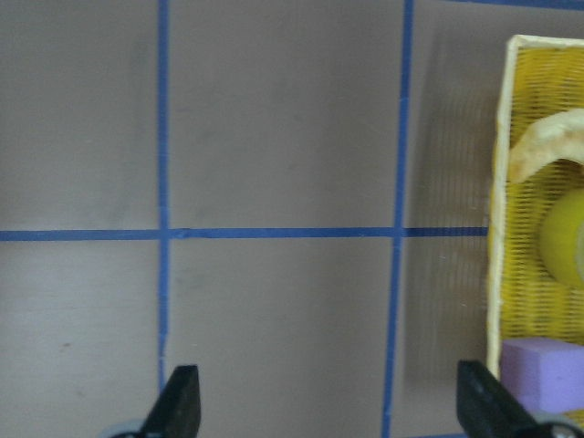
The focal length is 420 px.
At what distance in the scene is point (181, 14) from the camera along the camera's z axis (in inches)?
15.49

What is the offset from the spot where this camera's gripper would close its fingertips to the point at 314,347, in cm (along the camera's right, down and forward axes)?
(1.0, 7.7, 28.7)

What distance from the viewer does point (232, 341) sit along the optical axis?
1.432 feet

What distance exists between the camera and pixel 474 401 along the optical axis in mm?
131

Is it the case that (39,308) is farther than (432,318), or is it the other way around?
(432,318)

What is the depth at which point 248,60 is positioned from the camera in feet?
1.33

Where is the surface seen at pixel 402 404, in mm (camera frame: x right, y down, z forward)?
(120, 205, 467)

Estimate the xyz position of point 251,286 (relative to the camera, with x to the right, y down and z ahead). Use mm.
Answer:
(-43, 69, 432)

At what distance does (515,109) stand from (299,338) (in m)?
0.33

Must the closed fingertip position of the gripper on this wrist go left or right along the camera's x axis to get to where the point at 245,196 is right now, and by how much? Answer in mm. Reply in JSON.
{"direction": "left", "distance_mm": 60}

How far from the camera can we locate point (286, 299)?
0.44 metres

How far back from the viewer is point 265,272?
1.416ft

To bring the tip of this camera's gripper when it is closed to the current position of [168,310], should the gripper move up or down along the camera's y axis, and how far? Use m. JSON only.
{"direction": "down", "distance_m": 0.034}

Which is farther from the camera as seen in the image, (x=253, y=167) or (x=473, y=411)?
(x=253, y=167)

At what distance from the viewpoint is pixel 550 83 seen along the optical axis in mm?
438

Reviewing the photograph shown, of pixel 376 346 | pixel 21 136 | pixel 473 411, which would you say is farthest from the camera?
pixel 376 346

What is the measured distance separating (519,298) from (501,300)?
2.2 cm

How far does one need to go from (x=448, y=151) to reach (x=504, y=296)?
17.0cm

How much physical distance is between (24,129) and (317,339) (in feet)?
1.15

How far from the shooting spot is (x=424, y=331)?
460mm

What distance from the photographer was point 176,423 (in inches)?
4.60

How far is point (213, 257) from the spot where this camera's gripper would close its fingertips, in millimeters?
280

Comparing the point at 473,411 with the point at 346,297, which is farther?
the point at 346,297

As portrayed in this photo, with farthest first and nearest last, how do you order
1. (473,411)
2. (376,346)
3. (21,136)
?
(376,346) > (21,136) > (473,411)

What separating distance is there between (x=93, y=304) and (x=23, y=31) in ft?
0.85

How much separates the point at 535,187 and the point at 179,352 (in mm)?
411

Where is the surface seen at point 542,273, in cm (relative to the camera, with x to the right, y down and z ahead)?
(27.4, 6.0, 46.6)
